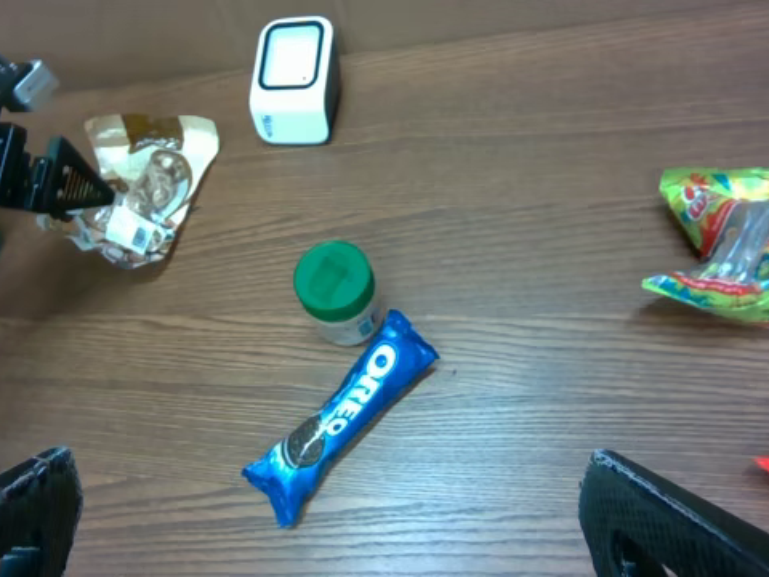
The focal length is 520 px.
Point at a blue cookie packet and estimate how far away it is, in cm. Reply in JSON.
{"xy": [287, 473], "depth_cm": 40.9}
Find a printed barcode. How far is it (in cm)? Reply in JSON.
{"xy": [141, 238], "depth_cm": 57.6}
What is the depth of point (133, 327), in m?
0.556
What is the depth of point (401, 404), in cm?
45.1
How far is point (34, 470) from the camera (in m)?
0.082
